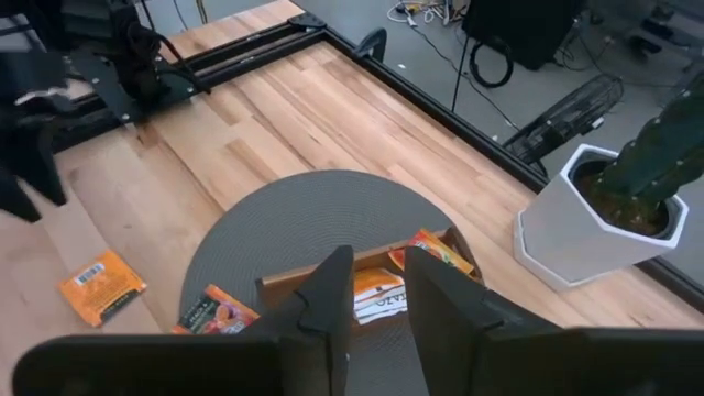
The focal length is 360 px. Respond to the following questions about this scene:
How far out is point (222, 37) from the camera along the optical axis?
70.9 centimetres

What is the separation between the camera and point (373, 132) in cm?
60.6

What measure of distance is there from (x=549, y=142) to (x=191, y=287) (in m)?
1.43

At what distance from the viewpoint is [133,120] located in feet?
1.76

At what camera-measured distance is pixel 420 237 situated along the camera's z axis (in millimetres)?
426

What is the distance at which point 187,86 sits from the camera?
586mm

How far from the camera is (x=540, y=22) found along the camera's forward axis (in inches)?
83.26

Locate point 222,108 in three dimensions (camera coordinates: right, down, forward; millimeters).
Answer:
(-214, -155, 600)

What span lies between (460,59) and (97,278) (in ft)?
7.78

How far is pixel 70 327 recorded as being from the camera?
0.38m

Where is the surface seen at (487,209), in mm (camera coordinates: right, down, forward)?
(209, 14, 536)

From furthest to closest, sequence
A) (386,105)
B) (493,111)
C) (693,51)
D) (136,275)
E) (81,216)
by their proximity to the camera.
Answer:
(693,51) > (493,111) > (386,105) > (81,216) > (136,275)

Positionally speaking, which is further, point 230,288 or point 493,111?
point 493,111

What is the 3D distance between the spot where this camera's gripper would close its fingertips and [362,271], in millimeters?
319

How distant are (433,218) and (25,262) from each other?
1.693 feet

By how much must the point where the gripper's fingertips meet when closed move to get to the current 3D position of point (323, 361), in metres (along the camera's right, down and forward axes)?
(-0.014, 0.004, -0.060)

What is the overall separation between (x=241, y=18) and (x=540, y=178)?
0.67 m

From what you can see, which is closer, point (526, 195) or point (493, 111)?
point (526, 195)

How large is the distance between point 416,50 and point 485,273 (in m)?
2.15

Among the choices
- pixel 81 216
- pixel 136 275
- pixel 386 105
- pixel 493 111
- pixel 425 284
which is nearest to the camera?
pixel 425 284

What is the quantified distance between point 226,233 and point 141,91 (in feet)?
0.90

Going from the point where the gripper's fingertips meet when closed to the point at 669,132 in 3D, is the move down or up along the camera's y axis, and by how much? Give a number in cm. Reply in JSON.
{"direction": "up", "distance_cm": 7.9}

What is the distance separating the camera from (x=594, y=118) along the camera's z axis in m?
1.32

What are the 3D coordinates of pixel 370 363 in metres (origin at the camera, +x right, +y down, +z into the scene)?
(0.023, 0.181, 0.393)

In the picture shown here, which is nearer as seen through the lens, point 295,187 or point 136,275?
point 136,275

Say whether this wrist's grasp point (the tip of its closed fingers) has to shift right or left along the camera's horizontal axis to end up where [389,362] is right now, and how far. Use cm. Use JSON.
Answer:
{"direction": "right", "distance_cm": 3.5}

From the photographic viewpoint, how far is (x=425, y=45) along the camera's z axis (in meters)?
2.36
